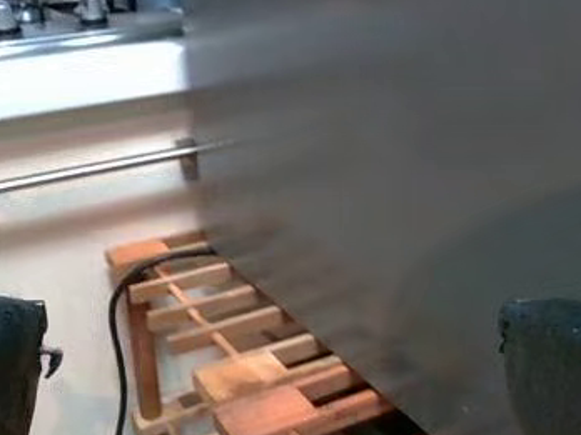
The spot at 521,379 sits 9.9 cm from the camera.
Straight-line distance, the spot at 59,419 to the spot at 102,302: 12.3 cm.
For the spot at 106,379 versus the spot at 216,44, the deeper object is the spot at 106,379.
The estimated depth of the spot at 102,302 from the camera is 59.2 cm.
The depth of the spot at 59,419 is 60.7 cm.
The image puts the spot at 117,385 at a depth of 62.7 cm.
From the viewpoint of this photo, the spot at 111,342 is 60.9 cm away.
